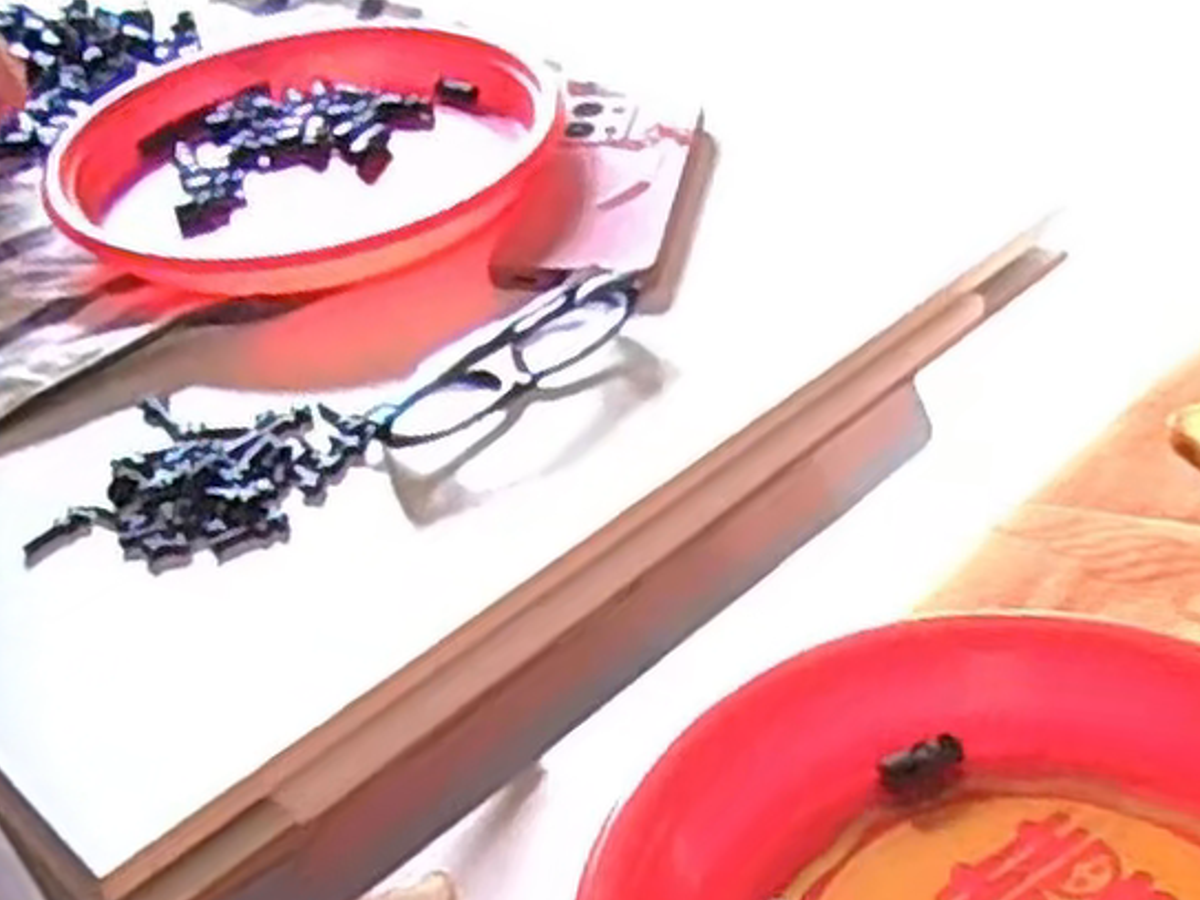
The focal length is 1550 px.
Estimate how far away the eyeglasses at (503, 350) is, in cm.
63.9
